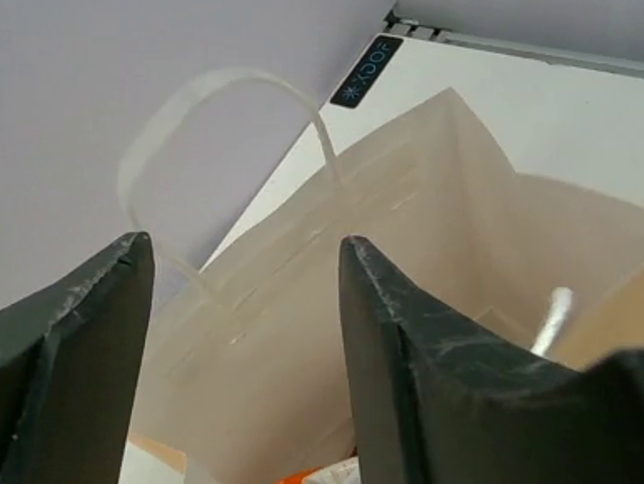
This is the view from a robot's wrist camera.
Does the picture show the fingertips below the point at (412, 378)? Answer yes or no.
No
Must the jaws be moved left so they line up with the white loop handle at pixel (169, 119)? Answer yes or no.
Yes
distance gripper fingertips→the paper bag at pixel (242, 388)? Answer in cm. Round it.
Roughly 21cm
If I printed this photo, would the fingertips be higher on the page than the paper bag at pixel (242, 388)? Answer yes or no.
Yes
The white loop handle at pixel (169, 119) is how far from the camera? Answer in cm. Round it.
Roughly 55cm
